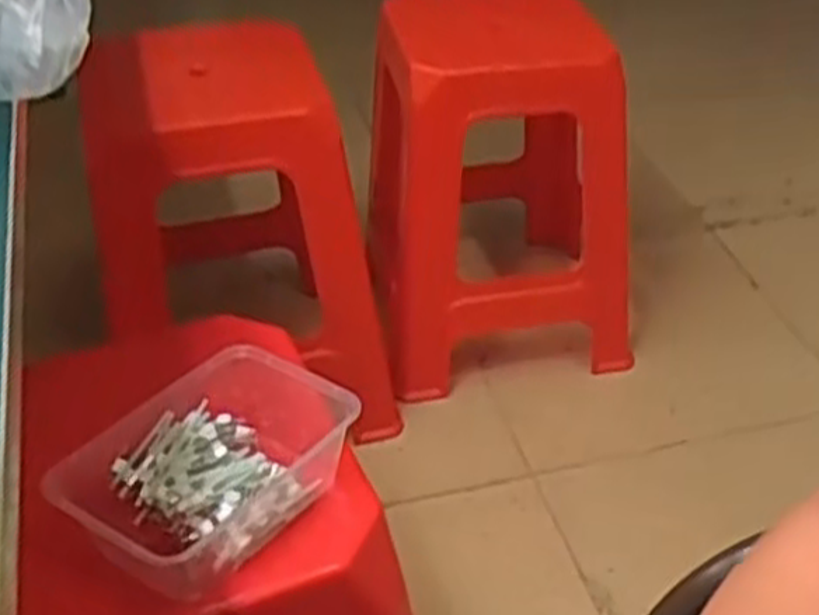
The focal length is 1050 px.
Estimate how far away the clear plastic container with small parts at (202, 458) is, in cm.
66.5
